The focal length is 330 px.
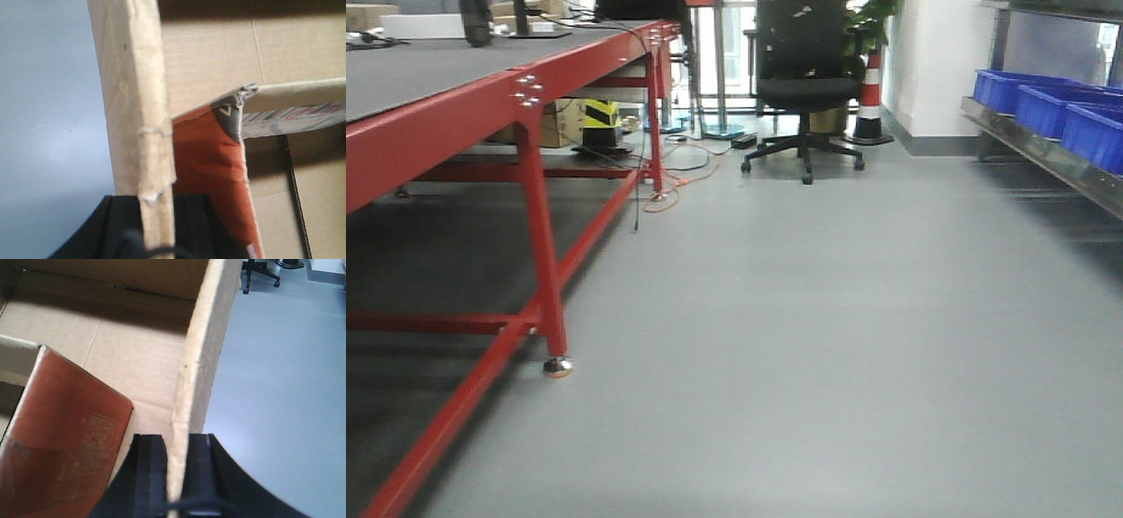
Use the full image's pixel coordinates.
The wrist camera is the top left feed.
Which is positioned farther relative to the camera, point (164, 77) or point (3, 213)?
point (3, 213)

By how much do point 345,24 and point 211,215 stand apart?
0.340 meters

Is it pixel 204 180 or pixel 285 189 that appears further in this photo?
pixel 285 189

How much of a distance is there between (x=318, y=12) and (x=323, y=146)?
0.463 ft

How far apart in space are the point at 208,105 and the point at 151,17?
0.072m

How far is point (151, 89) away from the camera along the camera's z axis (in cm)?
10.3

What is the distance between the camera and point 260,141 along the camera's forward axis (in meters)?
0.321

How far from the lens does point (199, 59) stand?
30.5 cm

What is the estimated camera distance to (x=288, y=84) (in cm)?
17.4

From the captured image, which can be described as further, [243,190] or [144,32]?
[243,190]

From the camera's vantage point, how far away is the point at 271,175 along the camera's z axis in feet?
1.043

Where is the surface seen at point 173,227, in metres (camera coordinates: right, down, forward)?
(0.000, 0.028, 0.095)

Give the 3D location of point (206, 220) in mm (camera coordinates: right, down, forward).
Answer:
(10, 27, 98)

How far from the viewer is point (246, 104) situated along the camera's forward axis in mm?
168

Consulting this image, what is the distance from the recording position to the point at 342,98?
20.8 centimetres

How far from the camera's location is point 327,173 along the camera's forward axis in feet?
1.107

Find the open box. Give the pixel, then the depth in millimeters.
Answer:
(135, 78), 104 millimeters

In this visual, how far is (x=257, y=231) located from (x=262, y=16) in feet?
0.799
